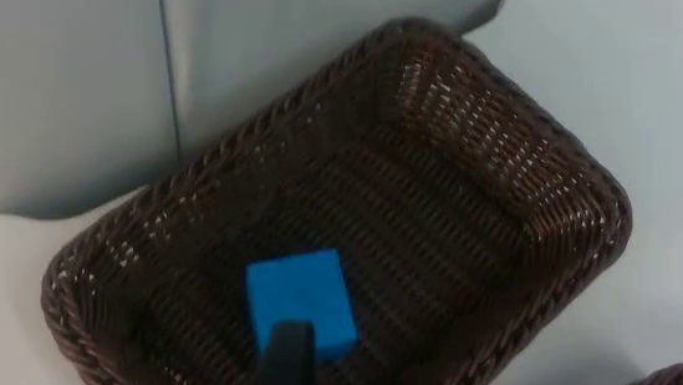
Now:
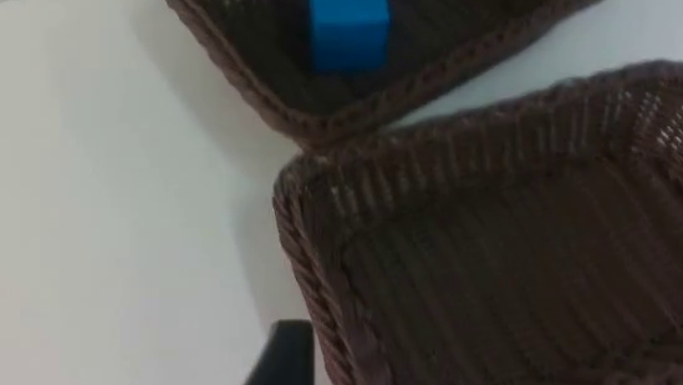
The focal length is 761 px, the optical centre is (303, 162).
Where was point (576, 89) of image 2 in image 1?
out of view
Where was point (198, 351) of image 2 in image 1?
out of view
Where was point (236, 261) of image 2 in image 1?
out of view
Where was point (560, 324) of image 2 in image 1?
out of view
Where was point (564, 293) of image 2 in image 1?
out of view
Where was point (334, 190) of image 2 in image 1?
out of view
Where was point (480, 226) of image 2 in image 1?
out of view
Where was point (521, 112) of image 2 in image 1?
out of view
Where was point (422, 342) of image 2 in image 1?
out of view
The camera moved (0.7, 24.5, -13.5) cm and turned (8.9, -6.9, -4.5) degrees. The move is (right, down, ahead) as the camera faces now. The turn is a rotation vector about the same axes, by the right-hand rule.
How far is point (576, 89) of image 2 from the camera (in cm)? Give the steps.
Match in image 1: out of view, so can't triangulate
Estimated depth ≈ 47.7 cm
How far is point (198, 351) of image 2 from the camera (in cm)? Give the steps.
Match in image 1: out of view, so can't triangulate
Estimated depth ≈ 44.3 cm
